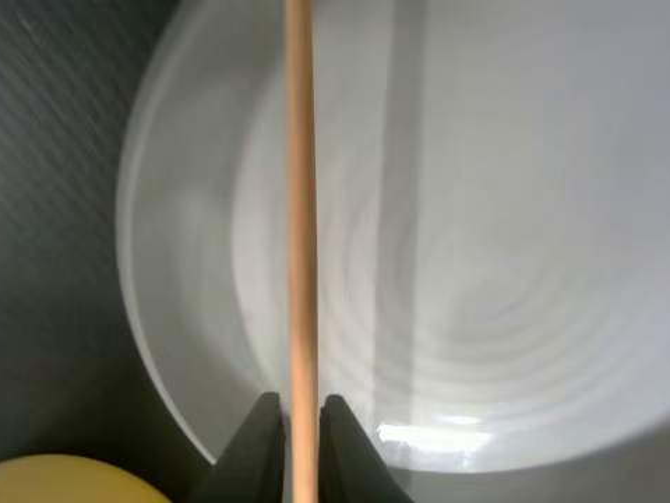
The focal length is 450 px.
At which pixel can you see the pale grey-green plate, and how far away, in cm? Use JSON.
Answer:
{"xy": [507, 252], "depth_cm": 12.4}

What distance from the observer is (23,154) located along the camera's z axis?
11.5 centimetres

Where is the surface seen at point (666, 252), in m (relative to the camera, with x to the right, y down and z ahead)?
(0.085, 0.000, 0.124)

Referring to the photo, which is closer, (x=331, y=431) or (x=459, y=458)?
(x=331, y=431)

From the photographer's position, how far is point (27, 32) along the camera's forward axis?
106 mm

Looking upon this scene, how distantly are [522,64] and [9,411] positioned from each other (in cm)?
18.3

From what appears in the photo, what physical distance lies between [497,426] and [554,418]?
0.016 metres

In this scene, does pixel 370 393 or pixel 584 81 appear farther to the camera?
pixel 370 393

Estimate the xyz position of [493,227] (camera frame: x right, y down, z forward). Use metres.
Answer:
(0.041, -0.006, 0.122)

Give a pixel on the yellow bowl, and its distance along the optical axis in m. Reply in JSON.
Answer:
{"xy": [46, 482], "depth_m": 0.128}

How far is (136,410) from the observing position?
0.140 m

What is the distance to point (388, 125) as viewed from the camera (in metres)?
0.114

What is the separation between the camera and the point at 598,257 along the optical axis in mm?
124

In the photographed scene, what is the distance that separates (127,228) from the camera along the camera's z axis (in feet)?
0.396

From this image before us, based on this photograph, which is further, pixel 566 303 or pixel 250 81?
pixel 566 303

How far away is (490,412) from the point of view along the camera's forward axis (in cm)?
13.8

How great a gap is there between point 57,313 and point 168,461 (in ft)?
0.200

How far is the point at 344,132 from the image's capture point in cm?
11.4

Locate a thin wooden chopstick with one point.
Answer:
(299, 210)

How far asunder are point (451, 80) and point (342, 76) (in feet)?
0.085
